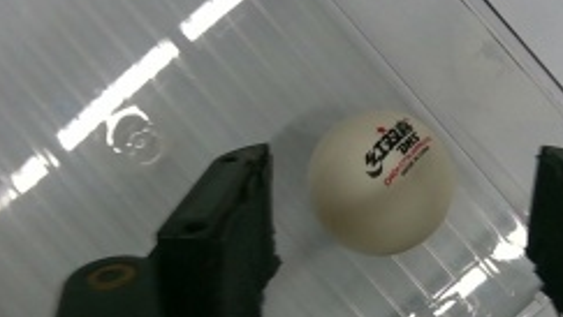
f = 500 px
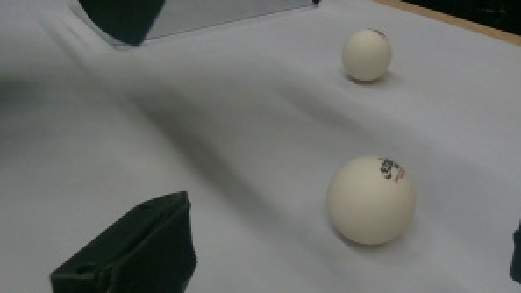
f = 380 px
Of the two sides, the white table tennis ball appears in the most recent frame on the right.
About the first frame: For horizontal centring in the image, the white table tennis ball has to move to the left.
